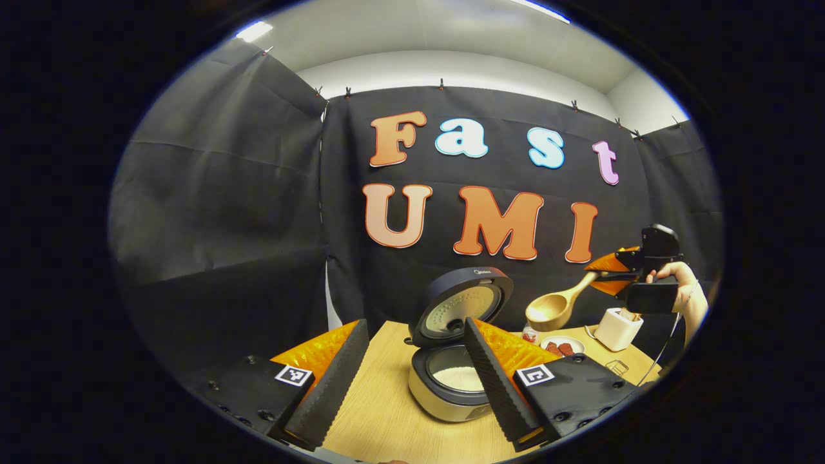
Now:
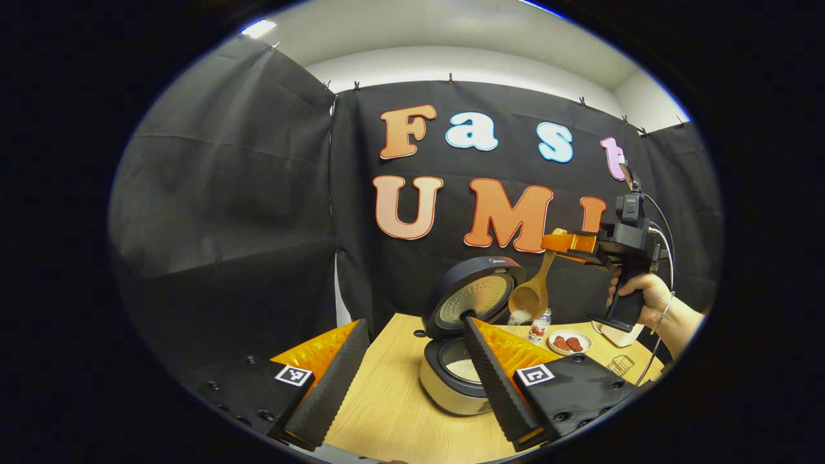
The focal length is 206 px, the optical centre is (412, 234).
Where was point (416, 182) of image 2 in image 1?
[406, 190]
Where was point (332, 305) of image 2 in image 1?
[323, 312]
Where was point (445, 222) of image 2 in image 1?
[435, 230]
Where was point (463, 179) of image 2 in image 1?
[453, 187]
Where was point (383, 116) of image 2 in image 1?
[373, 123]
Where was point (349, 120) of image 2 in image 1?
[340, 127]
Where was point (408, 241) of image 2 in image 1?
[398, 250]
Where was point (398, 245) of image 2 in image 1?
[388, 254]
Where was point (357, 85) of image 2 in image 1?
[348, 91]
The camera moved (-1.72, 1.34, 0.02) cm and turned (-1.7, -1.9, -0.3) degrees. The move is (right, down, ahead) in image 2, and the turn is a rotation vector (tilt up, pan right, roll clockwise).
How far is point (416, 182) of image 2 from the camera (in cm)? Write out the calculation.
Same point in image 1: (406, 190)
Lens distortion: too large to triangulate
Estimated depth: about 85.0 cm
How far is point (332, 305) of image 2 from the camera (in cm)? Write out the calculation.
Same point in image 1: (323, 312)
Lens distortion: too large to triangulate
Estimated depth: about 96.5 cm
